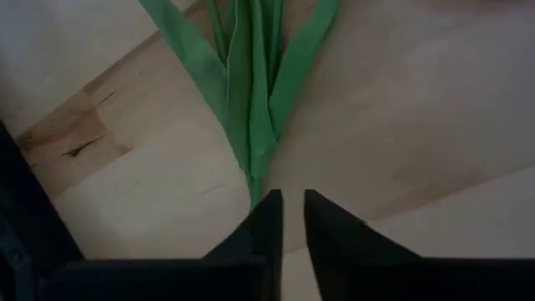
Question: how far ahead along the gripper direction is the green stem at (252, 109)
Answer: Measured along the approach axis, the fingertips are short of the green stem at (252, 109) by 1.5 inches.

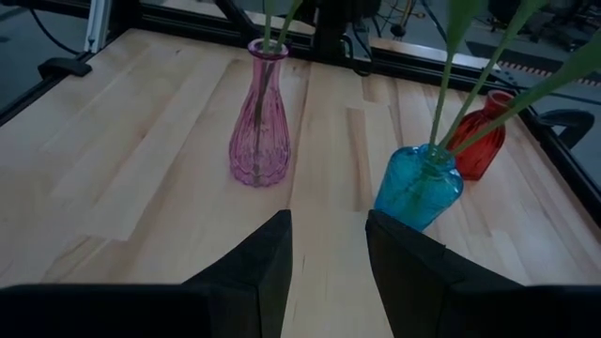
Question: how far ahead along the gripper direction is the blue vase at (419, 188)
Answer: Measured along the approach axis, the fingertips are short of the blue vase at (419, 188) by 5.8 inches.

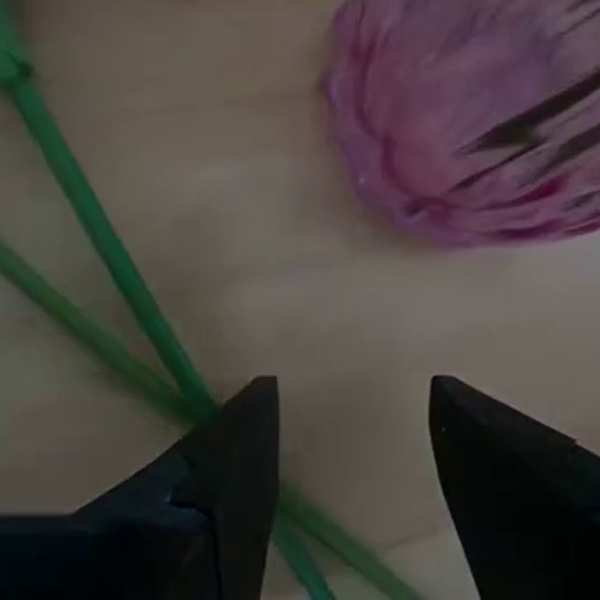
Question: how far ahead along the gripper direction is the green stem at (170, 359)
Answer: Measured along the approach axis, the fingertips are short of the green stem at (170, 359) by 0.5 inches.

